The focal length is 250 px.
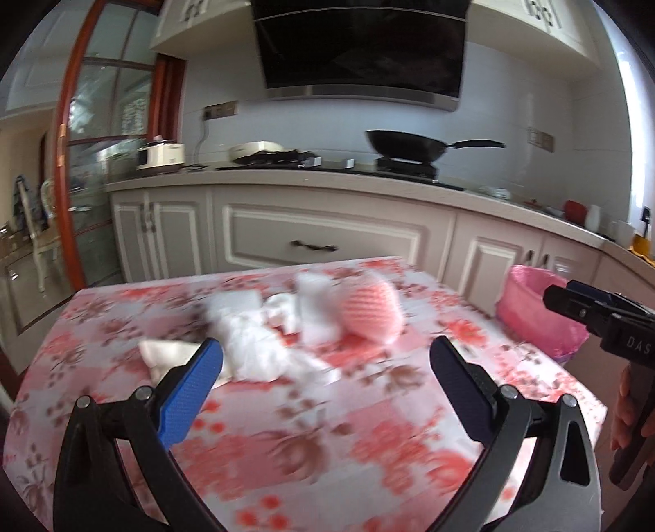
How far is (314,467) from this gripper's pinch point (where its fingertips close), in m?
0.138

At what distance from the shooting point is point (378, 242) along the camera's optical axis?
2.170 ft

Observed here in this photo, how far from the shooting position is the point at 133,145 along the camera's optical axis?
1.112 meters

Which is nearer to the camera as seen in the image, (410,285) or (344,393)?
(344,393)

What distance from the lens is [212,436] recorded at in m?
0.179

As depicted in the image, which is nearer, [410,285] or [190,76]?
[410,285]

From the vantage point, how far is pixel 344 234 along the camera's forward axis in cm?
67.8

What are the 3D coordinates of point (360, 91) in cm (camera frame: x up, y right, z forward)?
(78.0, 14.9, 90.1)

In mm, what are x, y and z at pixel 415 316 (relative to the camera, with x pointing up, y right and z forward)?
(-78, 147, 395)

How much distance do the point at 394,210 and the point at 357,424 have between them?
524mm

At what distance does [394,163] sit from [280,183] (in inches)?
15.20

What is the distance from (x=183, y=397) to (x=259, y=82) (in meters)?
1.477

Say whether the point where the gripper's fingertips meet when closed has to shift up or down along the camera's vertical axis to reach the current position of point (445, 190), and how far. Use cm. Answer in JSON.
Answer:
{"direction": "up", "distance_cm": 22.3}

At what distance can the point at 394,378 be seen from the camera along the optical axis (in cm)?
27.0

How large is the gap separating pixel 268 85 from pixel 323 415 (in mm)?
1281

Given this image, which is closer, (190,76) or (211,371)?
(211,371)

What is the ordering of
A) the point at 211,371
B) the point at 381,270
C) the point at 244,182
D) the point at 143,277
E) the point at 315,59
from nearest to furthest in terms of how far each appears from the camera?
the point at 211,371 → the point at 381,270 → the point at 244,182 → the point at 315,59 → the point at 143,277

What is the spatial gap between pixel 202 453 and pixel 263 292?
0.988 ft

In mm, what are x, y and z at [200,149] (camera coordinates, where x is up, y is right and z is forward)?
(732, -775, 1288)

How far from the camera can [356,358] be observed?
0.301 meters

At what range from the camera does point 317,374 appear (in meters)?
0.245

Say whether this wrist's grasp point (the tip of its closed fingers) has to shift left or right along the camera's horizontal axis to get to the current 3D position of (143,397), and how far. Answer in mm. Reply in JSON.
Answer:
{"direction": "left", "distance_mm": 61}

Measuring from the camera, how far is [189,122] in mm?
1242

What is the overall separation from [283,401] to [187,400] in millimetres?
181

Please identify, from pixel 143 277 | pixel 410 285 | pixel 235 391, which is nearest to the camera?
pixel 235 391

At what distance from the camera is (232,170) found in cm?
66.6

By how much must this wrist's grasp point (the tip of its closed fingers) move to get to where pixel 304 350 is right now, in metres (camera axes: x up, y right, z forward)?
(-0.068, -0.027, 0.178)
